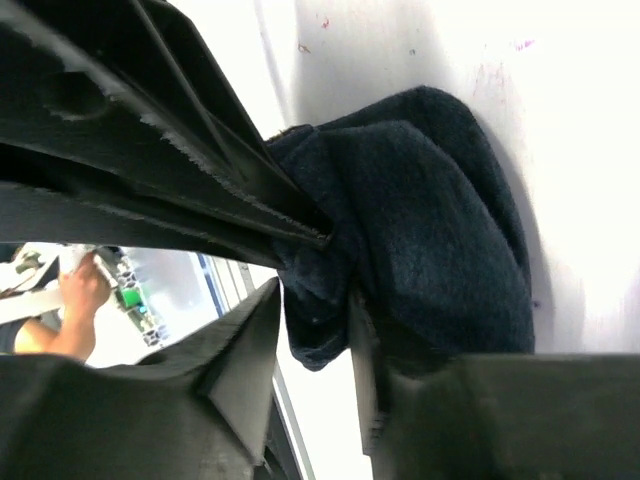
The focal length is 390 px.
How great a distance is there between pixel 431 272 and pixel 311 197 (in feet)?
0.141

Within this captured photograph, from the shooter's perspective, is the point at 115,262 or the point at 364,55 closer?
the point at 364,55

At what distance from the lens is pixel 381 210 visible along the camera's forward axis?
113 mm

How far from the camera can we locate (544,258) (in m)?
0.095

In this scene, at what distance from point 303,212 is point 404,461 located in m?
0.071

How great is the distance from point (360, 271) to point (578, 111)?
72 millimetres

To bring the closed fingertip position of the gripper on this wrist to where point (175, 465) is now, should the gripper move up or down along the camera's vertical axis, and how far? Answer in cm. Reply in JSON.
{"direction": "down", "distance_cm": 1.8}

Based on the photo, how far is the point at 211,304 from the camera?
13.02 inches

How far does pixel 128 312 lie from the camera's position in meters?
0.826

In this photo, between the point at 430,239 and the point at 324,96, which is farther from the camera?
the point at 324,96

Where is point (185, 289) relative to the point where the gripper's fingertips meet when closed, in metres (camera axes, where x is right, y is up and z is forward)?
(-0.141, -0.034, 0.253)

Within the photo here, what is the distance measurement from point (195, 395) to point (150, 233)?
44 millimetres

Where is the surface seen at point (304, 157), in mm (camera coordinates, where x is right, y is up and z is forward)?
(-7, 25, 124)

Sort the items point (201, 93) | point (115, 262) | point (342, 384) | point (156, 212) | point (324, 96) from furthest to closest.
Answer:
point (115, 262), point (342, 384), point (324, 96), point (201, 93), point (156, 212)

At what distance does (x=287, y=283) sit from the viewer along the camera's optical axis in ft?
0.427

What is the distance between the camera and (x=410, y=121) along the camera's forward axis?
103 mm

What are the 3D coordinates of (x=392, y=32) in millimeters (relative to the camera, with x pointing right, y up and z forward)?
(17, 56, 106)

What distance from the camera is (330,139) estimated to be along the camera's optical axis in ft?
0.400

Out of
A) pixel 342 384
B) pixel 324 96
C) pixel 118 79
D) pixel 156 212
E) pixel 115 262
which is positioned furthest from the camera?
pixel 115 262

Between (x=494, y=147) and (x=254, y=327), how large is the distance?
0.077 m

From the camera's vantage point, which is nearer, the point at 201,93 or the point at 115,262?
the point at 201,93

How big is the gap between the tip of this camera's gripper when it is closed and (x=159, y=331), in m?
0.656

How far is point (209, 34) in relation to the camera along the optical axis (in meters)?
0.185

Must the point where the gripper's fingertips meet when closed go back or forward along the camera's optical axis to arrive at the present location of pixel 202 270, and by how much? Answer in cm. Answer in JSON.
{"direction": "forward", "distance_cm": 17.0}

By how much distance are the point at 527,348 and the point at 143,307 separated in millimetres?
802

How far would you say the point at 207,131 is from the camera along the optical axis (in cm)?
9.5

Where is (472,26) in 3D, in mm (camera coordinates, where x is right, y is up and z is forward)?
(33, 48, 89)
